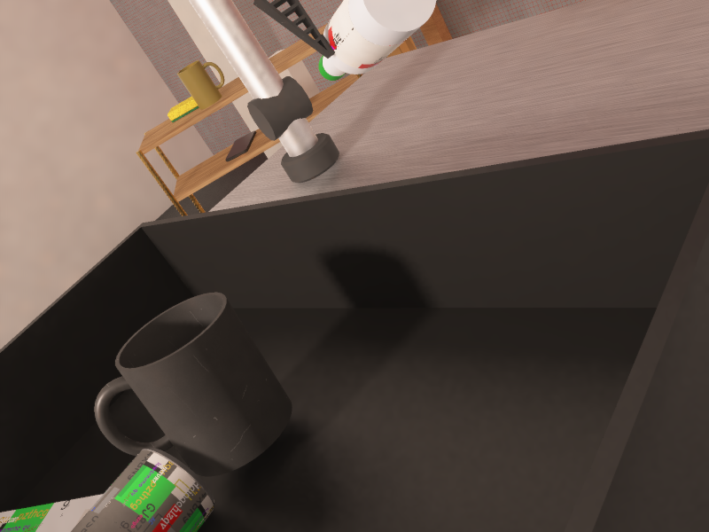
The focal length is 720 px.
The bottle located at (x=370, y=33): more than 1.4 m from the lens or not?
A: Yes B: No
-> B
The mug located at (x=199, y=387) is how far from the camera?
A: 0.473 m B: 0.792 m
-> A
If you measured from the camera, would the surface at (x=548, y=318) or the surface at (x=695, y=164) be closer?
A: the surface at (x=695, y=164) B: the surface at (x=548, y=318)
-> A
dist the bottle located at (x=370, y=33) to the surface at (x=251, y=38)?
A: 0.413 m B: 0.197 m
-> A
Which is more close to camera, the surface at (x=251, y=38) or the surface at (x=680, y=175)?
A: the surface at (x=680, y=175) B: the surface at (x=251, y=38)
-> A
Let me know the depth of the surface at (x=248, y=266).
A: 0.701 m B: 0.297 m C: 0.456 m
-> A
What is the depth value of the surface at (x=8, y=445)?
A: 0.663 m B: 1.292 m C: 2.520 m
-> A
So how far away from us is the surface at (x=315, y=248) in this picture?
A: 0.404 m B: 1.453 m C: 0.949 m D: 0.619 m
-> D
